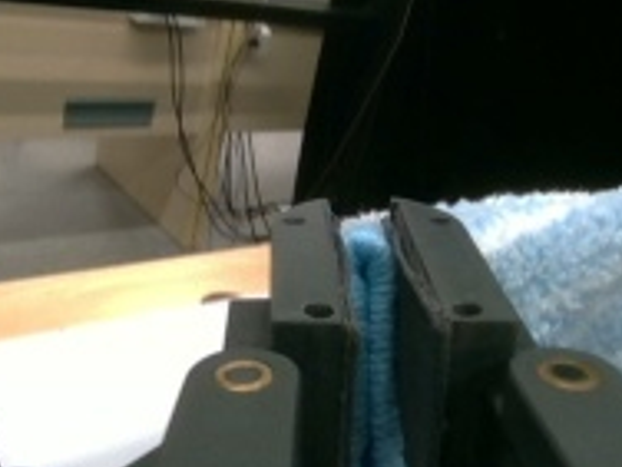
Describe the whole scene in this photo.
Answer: A dark two-jaw gripper holds a fold of fluffy light blue fabric, with more of the fabric spread out on the right. To the left is a white area with a light wooden edge beyond it. In the background there are hanging cables, a beige surface and a large black area.
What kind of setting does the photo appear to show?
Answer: An indoor workspace
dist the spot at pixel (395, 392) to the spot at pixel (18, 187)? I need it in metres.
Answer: 2.07 m
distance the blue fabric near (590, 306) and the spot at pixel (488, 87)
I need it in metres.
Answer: 1.48 m
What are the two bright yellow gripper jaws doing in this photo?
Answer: The gripper jaws are dark grey or black rather than yellow, and they are closed around some fabric.
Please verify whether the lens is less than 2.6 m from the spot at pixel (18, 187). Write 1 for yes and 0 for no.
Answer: 1
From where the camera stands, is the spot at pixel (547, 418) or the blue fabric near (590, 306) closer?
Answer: the spot at pixel (547, 418)
